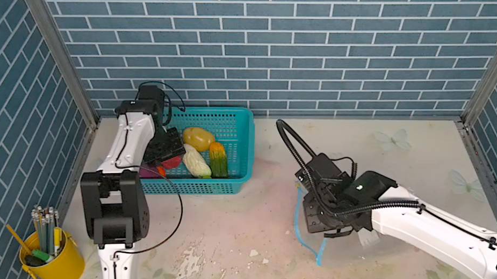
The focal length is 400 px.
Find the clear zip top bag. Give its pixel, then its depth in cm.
(326, 247), 81.4 cm
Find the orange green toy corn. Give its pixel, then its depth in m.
(217, 156), 1.074 m
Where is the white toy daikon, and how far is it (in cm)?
(196, 166), 106.4 cm
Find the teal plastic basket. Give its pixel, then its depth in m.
(234, 127), 1.144 m
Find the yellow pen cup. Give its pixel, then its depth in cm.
(62, 272), 83.5 cm
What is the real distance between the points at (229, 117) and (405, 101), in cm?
55.1
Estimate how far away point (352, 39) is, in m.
1.053
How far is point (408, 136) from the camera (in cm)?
121.1
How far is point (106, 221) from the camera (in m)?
0.669
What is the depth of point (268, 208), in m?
1.033
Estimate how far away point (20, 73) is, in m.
0.918
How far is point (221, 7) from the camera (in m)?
0.987
